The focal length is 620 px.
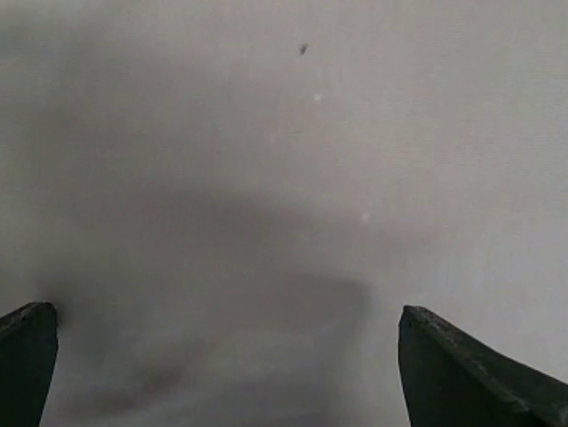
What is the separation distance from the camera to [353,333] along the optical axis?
17.3 cm

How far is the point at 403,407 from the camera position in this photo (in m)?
0.183

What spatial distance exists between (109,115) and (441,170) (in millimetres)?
85

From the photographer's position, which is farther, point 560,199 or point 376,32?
point 560,199

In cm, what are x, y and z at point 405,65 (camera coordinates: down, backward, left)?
(-3.6, -15.6, -3.0)

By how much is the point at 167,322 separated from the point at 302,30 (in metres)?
0.081

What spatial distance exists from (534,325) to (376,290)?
5.1cm

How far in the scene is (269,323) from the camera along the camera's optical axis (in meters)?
0.167

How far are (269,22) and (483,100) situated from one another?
5.8 cm

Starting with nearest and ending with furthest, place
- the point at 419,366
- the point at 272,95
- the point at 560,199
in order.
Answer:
the point at 419,366 → the point at 272,95 → the point at 560,199

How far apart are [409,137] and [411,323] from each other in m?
0.049

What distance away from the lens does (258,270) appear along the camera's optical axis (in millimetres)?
162

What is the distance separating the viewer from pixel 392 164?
16.2 centimetres

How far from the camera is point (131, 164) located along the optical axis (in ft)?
0.488

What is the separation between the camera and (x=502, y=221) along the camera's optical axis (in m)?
0.172

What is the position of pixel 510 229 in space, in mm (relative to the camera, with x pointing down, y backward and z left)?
(5, -174, -62)

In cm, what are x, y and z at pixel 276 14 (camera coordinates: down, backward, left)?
(-4.6, -14.7, 0.2)

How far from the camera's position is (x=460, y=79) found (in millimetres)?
160

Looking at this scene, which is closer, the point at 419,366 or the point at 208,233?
the point at 419,366

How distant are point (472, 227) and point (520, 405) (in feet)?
0.295

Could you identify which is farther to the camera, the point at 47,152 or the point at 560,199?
the point at 560,199

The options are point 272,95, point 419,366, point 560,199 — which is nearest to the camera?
point 419,366

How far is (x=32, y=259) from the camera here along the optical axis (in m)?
0.150
